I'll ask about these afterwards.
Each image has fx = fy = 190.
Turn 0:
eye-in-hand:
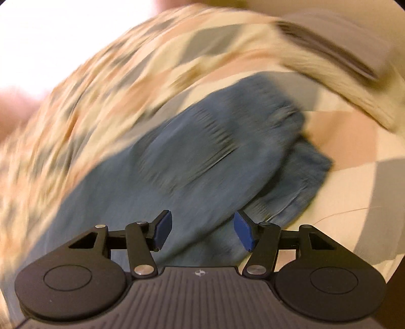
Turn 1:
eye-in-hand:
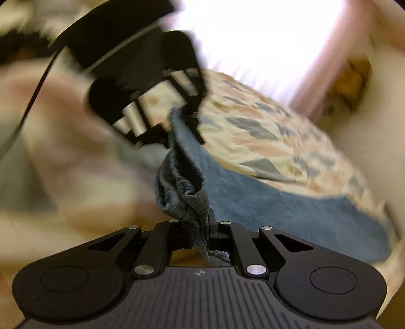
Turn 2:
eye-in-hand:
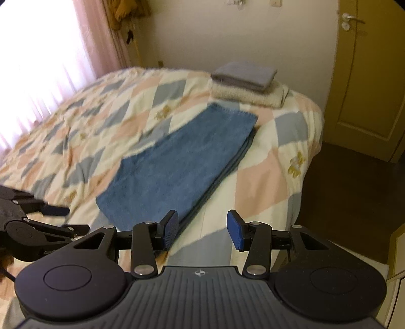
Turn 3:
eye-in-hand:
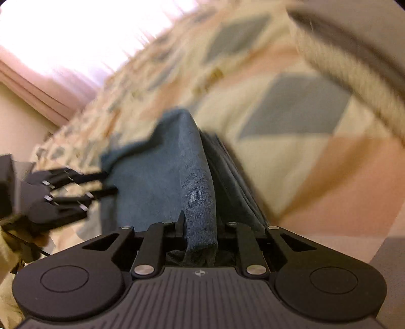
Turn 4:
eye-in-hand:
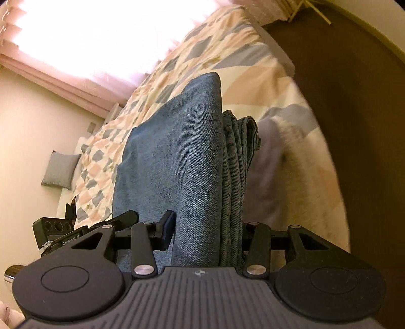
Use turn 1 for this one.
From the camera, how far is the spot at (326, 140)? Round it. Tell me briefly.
127 cm, roughly.
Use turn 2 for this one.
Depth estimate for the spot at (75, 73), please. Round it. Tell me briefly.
About 149 cm from the camera.
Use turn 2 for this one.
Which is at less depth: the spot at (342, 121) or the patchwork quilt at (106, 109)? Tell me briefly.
The patchwork quilt at (106, 109), it seems.
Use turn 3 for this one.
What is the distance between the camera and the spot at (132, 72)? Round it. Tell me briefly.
Depth: 68 cm.
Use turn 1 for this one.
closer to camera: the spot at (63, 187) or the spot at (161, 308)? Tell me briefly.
Closer: the spot at (161, 308)
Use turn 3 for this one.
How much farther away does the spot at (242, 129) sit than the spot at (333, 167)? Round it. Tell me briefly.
The gap is 8 cm.
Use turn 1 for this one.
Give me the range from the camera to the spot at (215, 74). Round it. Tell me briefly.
It's roughly 117 cm from the lens.
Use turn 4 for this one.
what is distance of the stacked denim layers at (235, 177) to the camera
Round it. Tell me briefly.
Roughly 12 cm.
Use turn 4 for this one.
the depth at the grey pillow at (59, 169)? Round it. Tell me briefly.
The camera is 165 cm from the grey pillow at (59, 169).
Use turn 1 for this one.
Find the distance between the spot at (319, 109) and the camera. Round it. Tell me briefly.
About 198 cm from the camera.
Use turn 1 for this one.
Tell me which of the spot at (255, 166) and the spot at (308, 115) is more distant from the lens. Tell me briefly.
Probably the spot at (308, 115).
